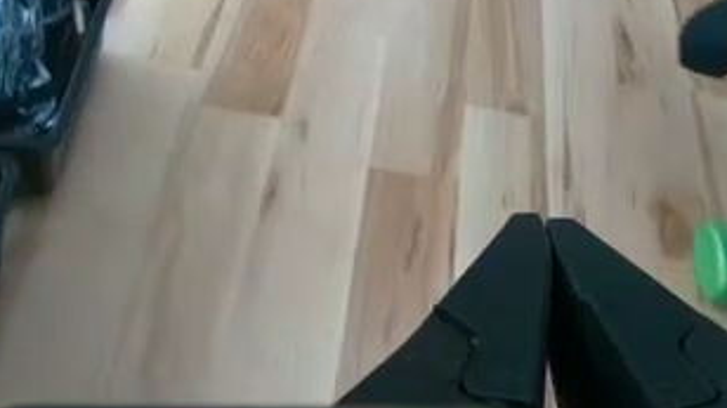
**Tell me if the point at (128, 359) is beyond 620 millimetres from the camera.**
No.

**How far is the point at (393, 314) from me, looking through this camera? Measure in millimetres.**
331 millimetres.

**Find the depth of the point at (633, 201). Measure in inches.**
14.9 inches.

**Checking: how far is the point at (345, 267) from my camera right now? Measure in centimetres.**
34.0 centimetres.

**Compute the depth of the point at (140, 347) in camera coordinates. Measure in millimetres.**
311 millimetres.

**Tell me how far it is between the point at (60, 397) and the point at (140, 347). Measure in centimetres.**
3.1 centimetres.

